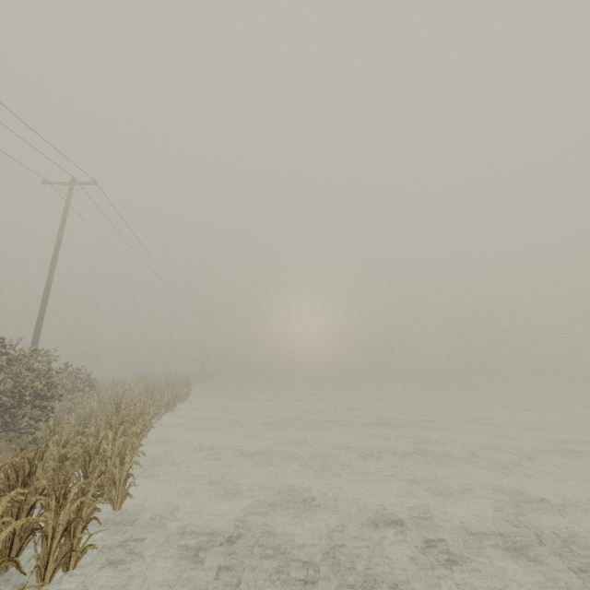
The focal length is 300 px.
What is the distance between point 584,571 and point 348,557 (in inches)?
138

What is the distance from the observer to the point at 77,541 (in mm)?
4301

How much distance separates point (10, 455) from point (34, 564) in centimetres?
479

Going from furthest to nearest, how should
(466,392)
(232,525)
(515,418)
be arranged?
1. (466,392)
2. (515,418)
3. (232,525)

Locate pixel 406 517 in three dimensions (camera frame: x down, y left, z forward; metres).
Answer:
(4.51, -2.25, 5.98)

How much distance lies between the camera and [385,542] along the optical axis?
5.14m

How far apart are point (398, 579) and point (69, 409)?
15.9 metres

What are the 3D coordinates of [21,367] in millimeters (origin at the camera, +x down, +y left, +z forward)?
(2137, 8071, 8711)

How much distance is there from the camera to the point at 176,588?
4082 mm

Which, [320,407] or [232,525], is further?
[320,407]

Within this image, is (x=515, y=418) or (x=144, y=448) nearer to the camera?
(x=144, y=448)

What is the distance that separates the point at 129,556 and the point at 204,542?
1.16 m

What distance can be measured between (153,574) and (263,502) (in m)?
2.71

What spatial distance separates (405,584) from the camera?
4.16m

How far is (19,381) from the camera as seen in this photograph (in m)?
9.17

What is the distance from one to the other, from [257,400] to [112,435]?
63.7ft

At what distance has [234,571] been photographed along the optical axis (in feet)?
14.5

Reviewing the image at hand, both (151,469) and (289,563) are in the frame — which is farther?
(151,469)

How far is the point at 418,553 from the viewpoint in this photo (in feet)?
15.9

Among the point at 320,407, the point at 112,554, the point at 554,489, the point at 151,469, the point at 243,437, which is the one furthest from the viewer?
the point at 320,407

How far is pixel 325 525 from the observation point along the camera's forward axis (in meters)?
5.67
